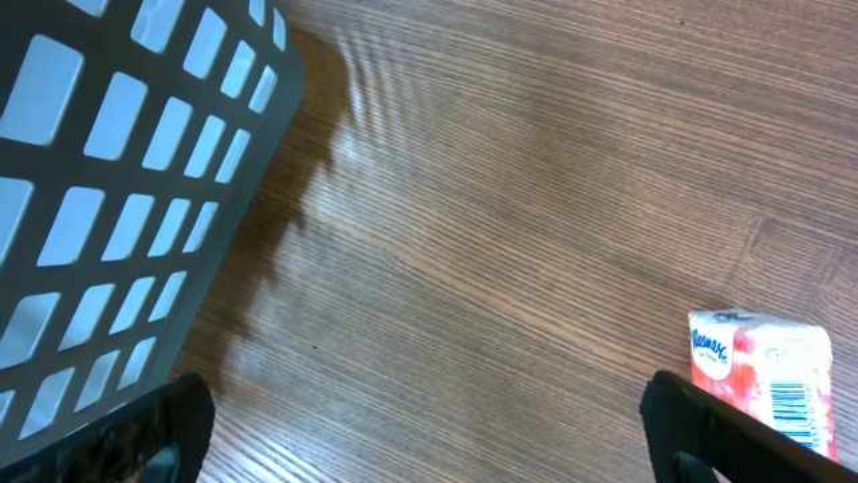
**Work out how far the gripper fingertips are from the barcode at (794, 417). Round it. Answer in a sentence.**
The barcode at (794, 417) is located 6 in from the end effector's fingertips.

